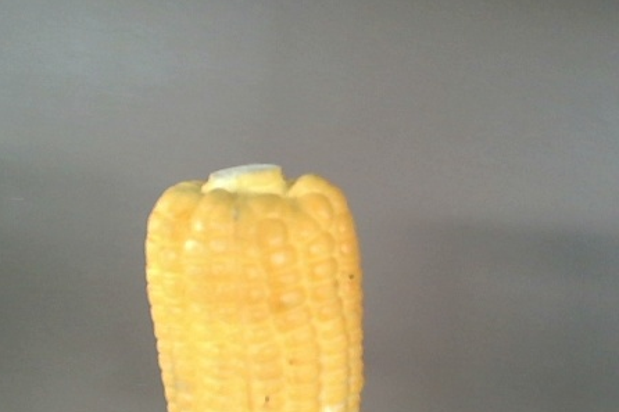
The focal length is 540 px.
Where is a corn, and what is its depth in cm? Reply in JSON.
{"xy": [250, 249], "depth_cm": 10.3}
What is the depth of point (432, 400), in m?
0.417
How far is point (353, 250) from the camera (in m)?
0.116
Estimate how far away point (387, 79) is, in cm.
36.3
